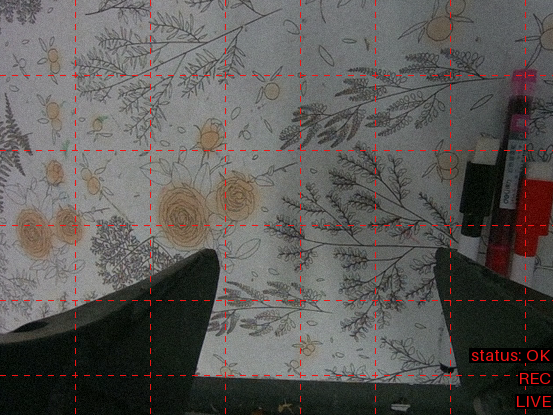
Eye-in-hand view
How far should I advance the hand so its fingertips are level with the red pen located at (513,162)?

around 3.9cm

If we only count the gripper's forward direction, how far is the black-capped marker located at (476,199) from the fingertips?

around 3.0cm

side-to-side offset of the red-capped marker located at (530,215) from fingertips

right: 8.6cm

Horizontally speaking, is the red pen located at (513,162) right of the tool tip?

yes

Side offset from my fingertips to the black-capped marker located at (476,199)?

right: 6.6cm

